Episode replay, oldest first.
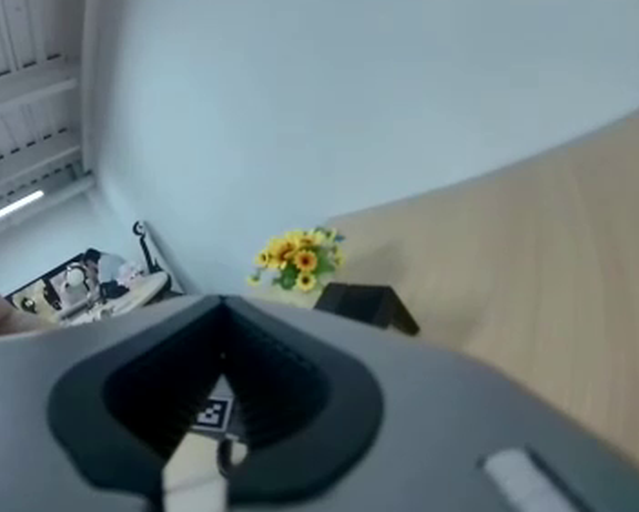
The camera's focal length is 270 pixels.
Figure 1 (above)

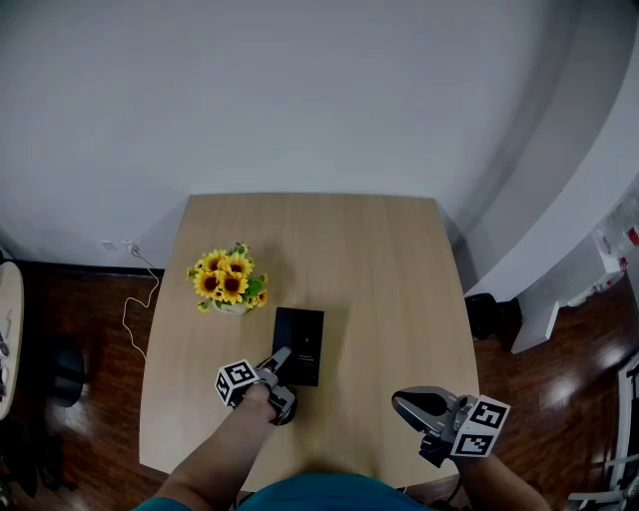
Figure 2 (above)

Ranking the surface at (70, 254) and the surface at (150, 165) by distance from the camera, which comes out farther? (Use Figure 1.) the surface at (70, 254)
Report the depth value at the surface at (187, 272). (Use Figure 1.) 2.64 metres
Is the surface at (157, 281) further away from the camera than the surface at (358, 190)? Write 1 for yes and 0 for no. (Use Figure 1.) 1
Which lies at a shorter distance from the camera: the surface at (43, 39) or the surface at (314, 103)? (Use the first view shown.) the surface at (314, 103)
